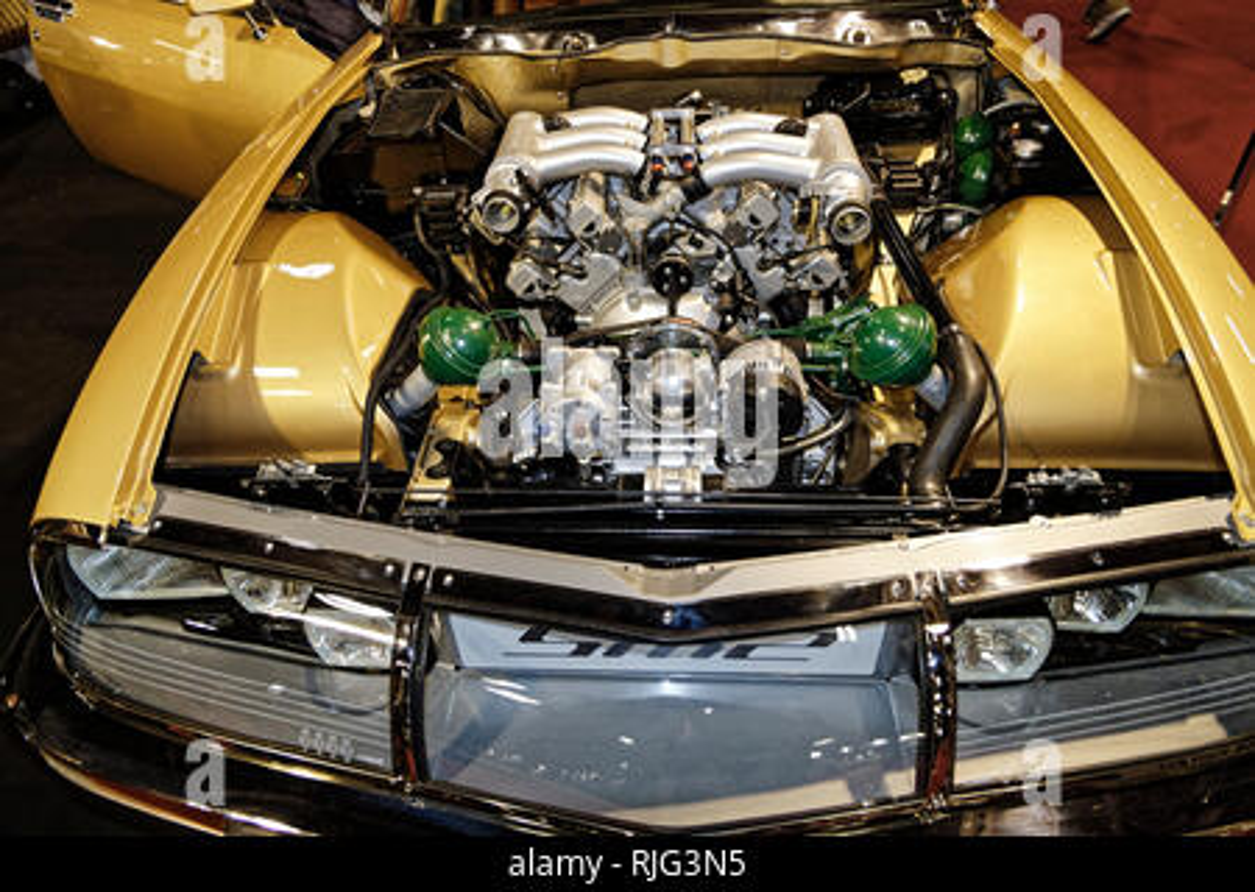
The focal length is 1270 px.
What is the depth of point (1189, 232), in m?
1.82
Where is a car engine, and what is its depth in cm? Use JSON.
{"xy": [670, 305], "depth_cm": 189.9}
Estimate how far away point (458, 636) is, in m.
1.70
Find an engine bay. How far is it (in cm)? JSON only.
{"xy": [706, 313], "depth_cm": 201.5}
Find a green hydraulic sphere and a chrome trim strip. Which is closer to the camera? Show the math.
Green hydraulic sphere: pixel (893, 347), depth ≈ 171.9 cm
Chrome trim strip: pixel (709, 581), depth ≈ 152.6 cm
Depths: 152.6 < 171.9
Closer: chrome trim strip
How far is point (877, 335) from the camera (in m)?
1.73
